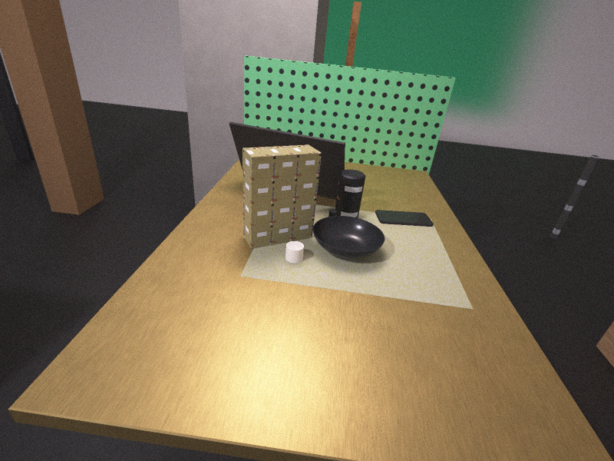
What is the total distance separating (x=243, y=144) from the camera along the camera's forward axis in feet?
3.180

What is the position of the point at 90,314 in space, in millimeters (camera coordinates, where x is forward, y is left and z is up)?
(1480, 950, -370)

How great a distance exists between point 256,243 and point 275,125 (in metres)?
0.716

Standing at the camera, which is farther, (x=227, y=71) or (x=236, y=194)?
(x=227, y=71)

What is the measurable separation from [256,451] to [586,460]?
394 millimetres

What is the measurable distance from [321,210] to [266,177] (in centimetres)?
29.9

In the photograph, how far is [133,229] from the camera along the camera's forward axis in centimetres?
212.3

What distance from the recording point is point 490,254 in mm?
2241

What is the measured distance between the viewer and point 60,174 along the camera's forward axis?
2.083m

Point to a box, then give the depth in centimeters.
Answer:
[279,194], 70.3 centimeters

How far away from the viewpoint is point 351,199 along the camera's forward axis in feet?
2.832

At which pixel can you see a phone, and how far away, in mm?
(404,218), 919 mm

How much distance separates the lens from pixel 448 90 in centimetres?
118.7

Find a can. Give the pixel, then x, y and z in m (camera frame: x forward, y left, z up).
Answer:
(350, 193), at (0.855, -0.110, 0.095)

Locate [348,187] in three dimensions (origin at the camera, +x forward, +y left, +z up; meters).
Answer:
(0.850, -0.104, 0.108)

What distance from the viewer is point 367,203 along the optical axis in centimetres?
100.9

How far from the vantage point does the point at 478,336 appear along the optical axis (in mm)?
568

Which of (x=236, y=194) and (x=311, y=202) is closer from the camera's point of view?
(x=311, y=202)

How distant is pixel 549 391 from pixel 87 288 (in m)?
1.811

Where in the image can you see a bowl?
(348, 237)

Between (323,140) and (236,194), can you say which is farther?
(236,194)
